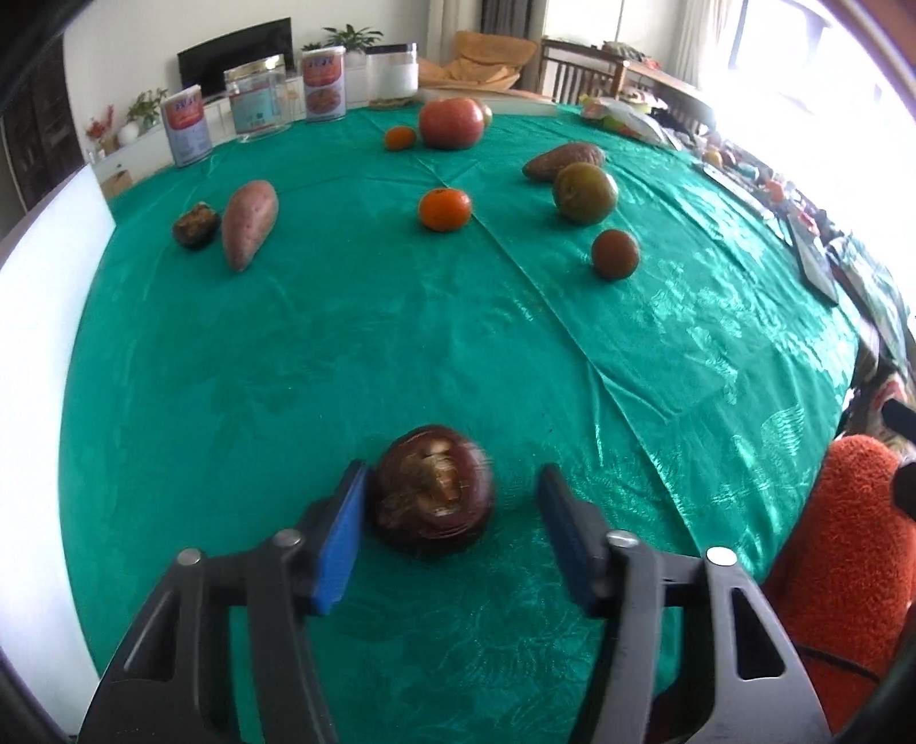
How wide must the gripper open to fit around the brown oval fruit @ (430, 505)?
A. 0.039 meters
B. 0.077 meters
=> A. 0.039 meters
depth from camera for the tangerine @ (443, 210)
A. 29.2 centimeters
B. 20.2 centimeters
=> B. 20.2 centimeters
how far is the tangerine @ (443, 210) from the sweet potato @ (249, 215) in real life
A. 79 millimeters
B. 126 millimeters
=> B. 126 millimeters
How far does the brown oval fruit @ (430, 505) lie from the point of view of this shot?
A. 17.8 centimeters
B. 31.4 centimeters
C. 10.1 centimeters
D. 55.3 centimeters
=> C. 10.1 centimeters
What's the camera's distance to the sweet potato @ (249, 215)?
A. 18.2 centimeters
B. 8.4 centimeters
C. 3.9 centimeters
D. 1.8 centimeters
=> A. 18.2 centimeters
